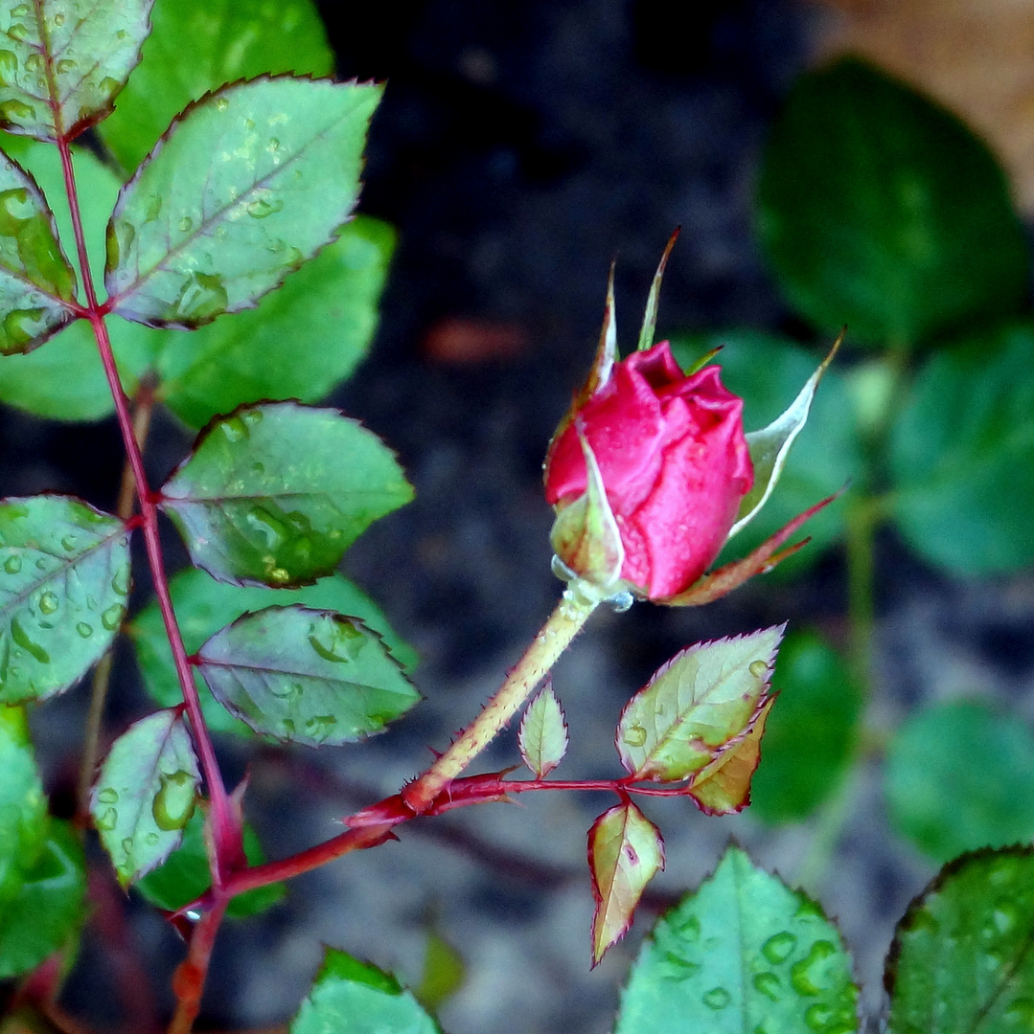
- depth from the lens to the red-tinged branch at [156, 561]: 15.7 cm
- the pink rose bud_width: 2.0 cm
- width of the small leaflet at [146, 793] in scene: 1.0 cm
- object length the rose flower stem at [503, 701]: 2.7 cm
